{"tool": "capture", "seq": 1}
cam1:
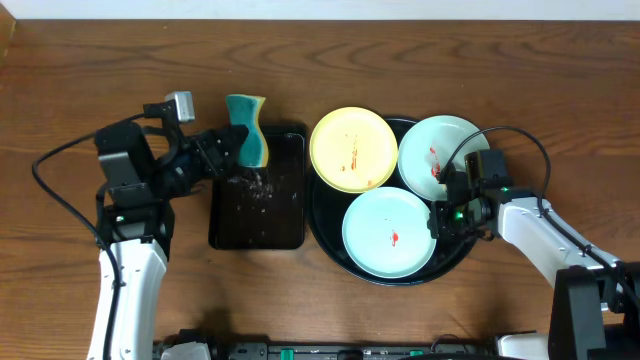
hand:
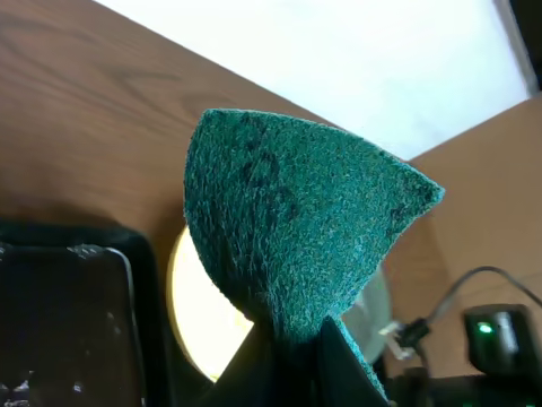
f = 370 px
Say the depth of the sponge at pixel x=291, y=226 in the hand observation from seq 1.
8.8 centimeters

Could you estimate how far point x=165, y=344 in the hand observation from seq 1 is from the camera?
30.8 centimeters

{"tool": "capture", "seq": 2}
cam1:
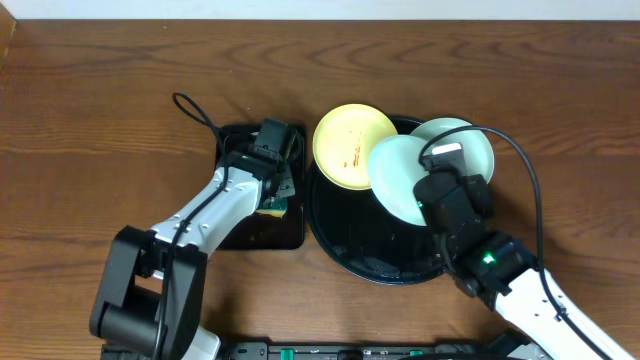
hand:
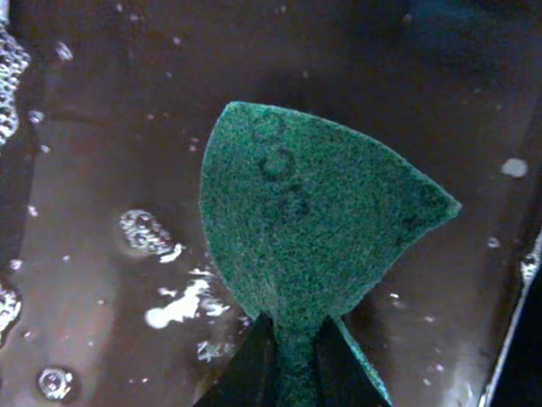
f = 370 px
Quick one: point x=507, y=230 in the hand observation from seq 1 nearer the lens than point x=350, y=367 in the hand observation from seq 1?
No

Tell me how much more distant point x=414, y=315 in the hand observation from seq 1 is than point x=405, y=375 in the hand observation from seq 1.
29.4 centimeters

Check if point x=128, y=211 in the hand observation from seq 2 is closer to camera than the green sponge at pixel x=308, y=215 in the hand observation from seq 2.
No

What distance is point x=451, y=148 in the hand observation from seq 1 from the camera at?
97.5 centimeters

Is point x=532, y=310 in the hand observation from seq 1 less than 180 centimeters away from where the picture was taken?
Yes

